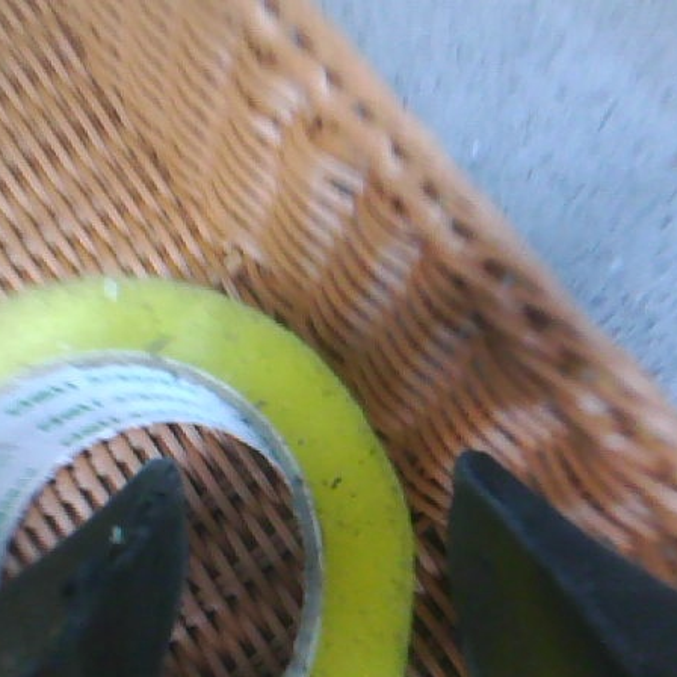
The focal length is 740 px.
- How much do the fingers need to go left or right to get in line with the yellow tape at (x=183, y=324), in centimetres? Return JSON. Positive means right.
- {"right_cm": -2.3}
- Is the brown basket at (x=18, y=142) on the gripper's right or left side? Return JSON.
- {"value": "left"}
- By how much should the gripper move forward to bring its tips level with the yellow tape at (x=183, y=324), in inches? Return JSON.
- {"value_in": 1.5}
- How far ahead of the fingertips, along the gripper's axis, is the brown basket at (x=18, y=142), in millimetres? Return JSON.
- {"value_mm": 128}
